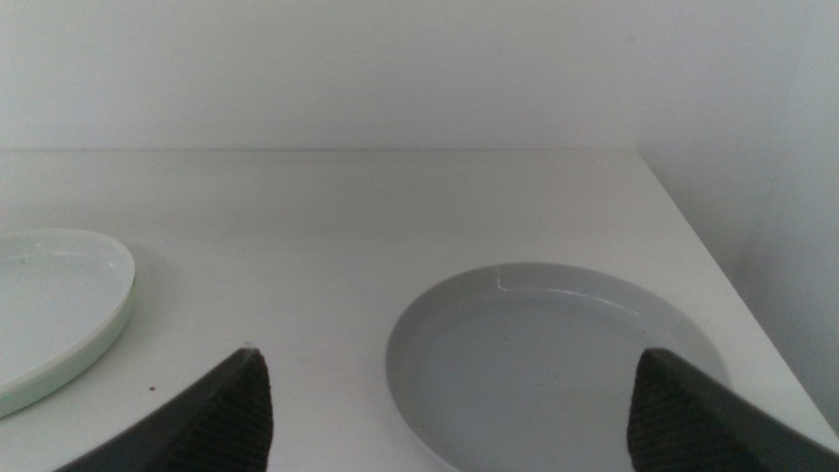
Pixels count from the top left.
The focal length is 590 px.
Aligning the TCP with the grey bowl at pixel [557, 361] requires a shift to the right.
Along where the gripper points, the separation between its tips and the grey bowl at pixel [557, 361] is 20.6 centimetres.
